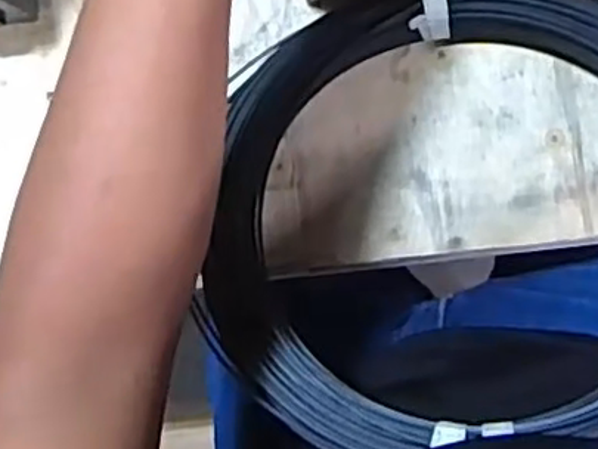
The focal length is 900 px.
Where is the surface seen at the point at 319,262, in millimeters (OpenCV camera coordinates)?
(15, 25, 614)

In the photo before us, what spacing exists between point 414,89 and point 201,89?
0.267 metres

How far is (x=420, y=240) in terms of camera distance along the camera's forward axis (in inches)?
23.68

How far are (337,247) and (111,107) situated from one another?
0.920 ft

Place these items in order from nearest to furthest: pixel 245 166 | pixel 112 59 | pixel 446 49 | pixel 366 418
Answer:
pixel 112 59 < pixel 366 418 < pixel 245 166 < pixel 446 49

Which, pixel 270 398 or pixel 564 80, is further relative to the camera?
pixel 564 80

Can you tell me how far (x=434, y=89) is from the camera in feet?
1.975

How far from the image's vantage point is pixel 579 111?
1.932 feet

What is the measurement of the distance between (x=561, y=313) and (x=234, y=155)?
0.819ft

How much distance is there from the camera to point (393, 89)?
0.605 meters

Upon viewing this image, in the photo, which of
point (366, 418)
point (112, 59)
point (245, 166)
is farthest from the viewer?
point (245, 166)

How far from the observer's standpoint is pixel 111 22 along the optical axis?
1.161 feet

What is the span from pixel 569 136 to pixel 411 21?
0.132 m

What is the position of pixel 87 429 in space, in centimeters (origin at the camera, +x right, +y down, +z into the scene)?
(-7.9, 7.6, 35.1)

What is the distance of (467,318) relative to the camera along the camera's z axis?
611 millimetres

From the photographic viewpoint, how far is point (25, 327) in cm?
36.1

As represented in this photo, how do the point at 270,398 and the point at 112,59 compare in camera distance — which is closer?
the point at 112,59

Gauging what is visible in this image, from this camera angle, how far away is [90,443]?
1.146ft

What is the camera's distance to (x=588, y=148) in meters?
0.587

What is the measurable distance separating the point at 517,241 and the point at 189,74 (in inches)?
12.08

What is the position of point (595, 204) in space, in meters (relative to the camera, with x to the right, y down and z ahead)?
(0.197, -0.013, 0.585)

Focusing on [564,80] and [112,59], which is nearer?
[112,59]

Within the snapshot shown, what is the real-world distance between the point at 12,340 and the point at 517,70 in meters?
0.378
